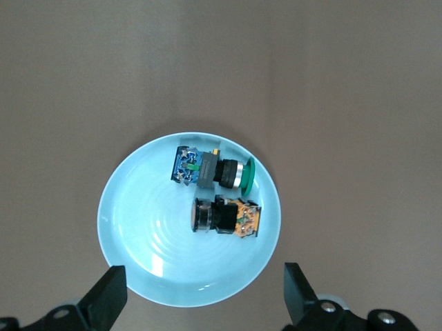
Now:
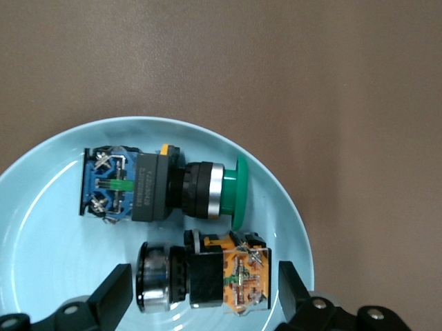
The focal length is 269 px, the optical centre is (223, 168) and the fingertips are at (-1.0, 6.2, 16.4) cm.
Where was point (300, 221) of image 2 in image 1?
[276, 196]
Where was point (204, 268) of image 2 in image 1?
[228, 213]
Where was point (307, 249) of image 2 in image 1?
[278, 210]
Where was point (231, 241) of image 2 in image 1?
[240, 202]
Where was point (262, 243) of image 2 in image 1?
[256, 204]
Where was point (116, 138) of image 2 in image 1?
[185, 140]
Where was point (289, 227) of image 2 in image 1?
[271, 197]
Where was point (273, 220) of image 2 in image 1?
[263, 194]
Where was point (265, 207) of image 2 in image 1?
[259, 186]
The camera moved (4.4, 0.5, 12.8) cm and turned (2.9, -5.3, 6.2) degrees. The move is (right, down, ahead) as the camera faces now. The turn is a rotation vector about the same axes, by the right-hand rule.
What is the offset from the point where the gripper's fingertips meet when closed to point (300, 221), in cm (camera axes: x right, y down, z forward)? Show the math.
Same point in image 1: (276, 196)
Lens distortion: small, but the shift is too small to rely on once the turn is undone
Estimated depth ≈ 14.5 cm
Right of the camera = (x - centre x) * depth / focal length = (300 - 223) * 14.5 / 269 = 4.2 cm
Down from the camera = (y - centre y) * depth / focal length = (221 - 168) * 14.5 / 269 = 2.9 cm
From the fingertips = (right, down, depth) - fingertips = (4.2, 2.9, 14.5) - (-1.0, 6.2, 16.4) = (5.2, -3.3, -1.9) cm
Would the fingertips close on that exact spot? no
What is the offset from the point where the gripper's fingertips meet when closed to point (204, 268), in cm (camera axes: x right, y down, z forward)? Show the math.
Same point in image 1: (228, 213)
Lens distortion: small
Without the rotation = (228, 213) rotated by (-2.9, 5.3, -6.2) degrees = (259, 225)
Shift in x = 259 - 204 = 55 px
Pixels from centre = 259 - 223 = 36 px
Depth = (focal length * move right - pixels from centre * move ahead) / shift = (269 * 4.4 - 36 * 12.8) / 55 = (1183.6 - 460.8) / 55 = 722.8 / 55 = 13.1 cm
Right of the camera = (x - centre x) * depth / focal length = (204 - 223) * 13.1 / 269 = -0.9 cm
Down from the camera = (y - centre y) * depth / focal length = (268 - 168) * 13.1 / 269 = 4.9 cm
From the fingertips = (right, down, depth) - fingertips = (-0.9, 4.9, 13.1) - (-1.0, 6.2, 16.4) = (0.1, -1.3, -3.3) cm
Would the fingertips close on that exact spot? maybe
